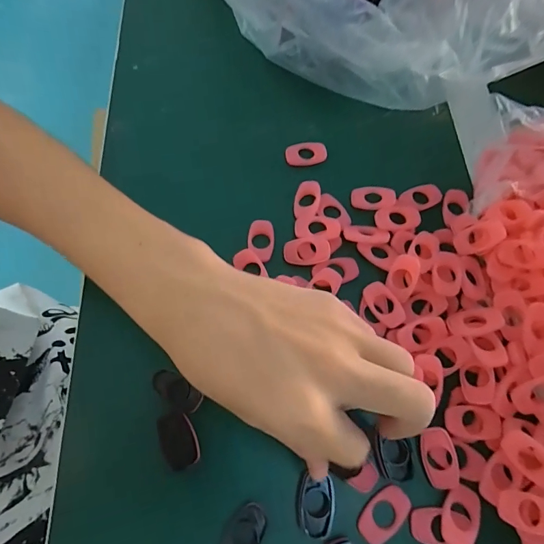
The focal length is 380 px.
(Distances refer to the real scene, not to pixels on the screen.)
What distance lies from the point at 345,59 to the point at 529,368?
0.248 meters

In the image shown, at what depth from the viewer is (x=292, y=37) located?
0.315m

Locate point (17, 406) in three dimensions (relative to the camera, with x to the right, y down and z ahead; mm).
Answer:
(-224, 119, 336)

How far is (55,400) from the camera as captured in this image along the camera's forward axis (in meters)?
0.331

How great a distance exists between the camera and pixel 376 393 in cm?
15.6

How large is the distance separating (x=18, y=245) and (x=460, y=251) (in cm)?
42.8

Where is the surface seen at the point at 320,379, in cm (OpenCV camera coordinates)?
(1.9, 4.2, 14.8)

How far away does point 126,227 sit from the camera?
0.185 metres

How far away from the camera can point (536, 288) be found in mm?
250

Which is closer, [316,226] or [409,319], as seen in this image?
[409,319]

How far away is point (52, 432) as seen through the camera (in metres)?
0.318

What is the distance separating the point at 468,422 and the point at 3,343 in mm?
347

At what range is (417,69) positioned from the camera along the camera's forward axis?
267 millimetres

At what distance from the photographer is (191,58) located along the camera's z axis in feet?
1.203

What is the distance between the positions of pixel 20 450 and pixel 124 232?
0.254 m

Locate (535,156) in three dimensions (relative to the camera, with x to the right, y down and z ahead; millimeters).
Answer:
(195, -86, 283)

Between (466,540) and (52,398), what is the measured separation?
32.2cm

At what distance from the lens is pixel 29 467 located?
30.9 cm

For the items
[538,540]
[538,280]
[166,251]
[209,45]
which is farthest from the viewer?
[209,45]

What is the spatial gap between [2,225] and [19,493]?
256mm

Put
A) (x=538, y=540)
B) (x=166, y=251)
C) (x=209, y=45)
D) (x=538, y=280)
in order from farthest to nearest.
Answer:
(x=209, y=45) > (x=538, y=280) > (x=538, y=540) > (x=166, y=251)

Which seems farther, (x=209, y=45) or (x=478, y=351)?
(x=209, y=45)

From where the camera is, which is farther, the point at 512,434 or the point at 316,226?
the point at 316,226
